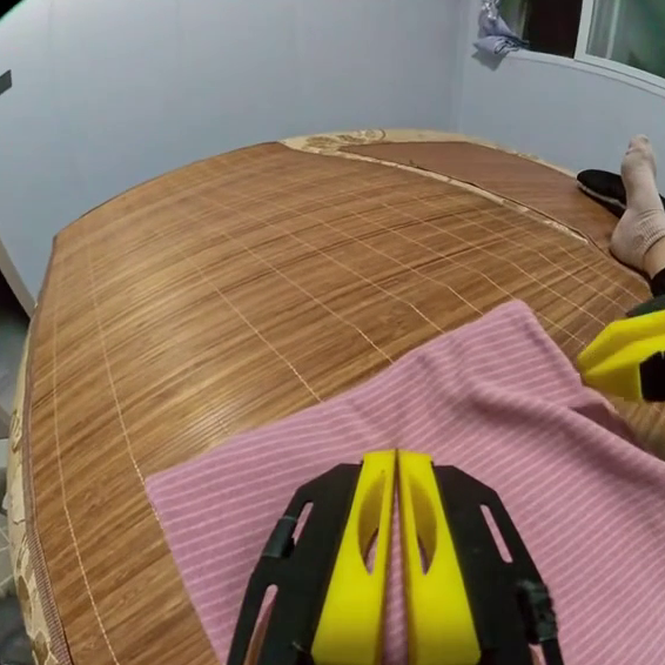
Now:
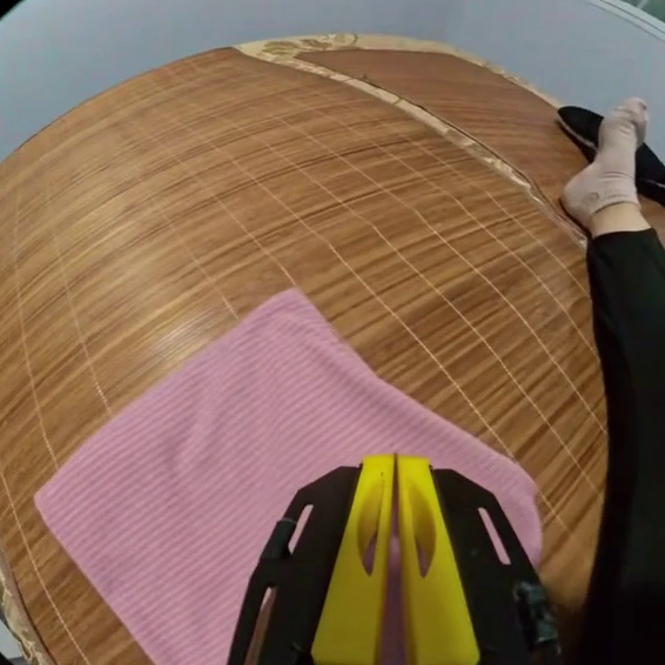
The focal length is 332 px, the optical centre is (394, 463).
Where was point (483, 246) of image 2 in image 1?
[575, 290]
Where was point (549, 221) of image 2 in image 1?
[615, 267]
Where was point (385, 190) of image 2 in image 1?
[478, 248]
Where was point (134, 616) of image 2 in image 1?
out of view
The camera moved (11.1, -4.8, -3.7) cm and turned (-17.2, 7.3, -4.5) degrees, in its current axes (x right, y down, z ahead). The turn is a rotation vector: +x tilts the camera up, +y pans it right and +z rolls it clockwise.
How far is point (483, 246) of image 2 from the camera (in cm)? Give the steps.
In image 1: (575, 290)
Lens distortion: too large to triangulate
Estimated depth ~ 35.6 cm
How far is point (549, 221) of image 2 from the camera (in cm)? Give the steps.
In image 1: (615, 267)
Lens distortion: too large to triangulate
Estimated depth ~ 40.1 cm
